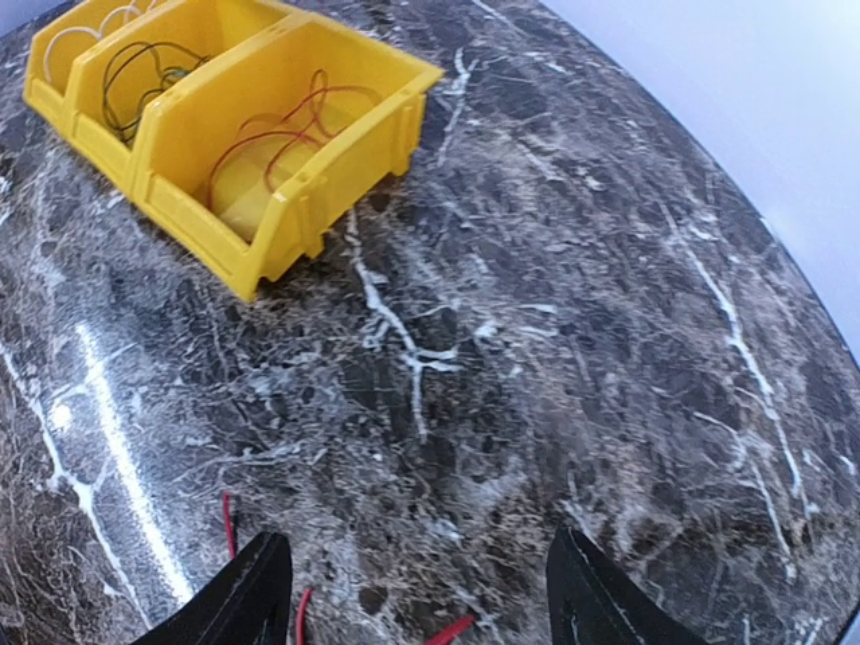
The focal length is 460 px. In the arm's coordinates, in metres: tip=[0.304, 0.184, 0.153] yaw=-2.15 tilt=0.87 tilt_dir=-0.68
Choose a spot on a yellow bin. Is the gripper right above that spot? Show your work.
Yellow bin: pixel (270, 131)
Going straight down, the gripper lands at: (385, 533)
Gap right in the picture ≈ -0.097 m
Gap up in the picture ≈ 0.275 m
Picture right, in the arm's axes = (cos(yaw), sin(yaw)) = (cos(-2.15), sin(-2.15)) = (-0.547, -0.837)
Picture up, in the arm's axes = (-sin(yaw), cos(yaw)) = (0.837, -0.547)
Move = gap right · picture right + gap up · picture up = -0.097 · (-0.547, -0.837) + 0.275 · (0.837, -0.547) = (0.283, -0.069) m
Goal = tip + move = (0.304, 0.184) + (0.283, -0.069) = (0.587, 0.115) m
Distance to move = √(0.283² + (-0.069)²) = 0.291 m
Lined up (within 0.02 m)? 0.291 ≥ 0.02, so no
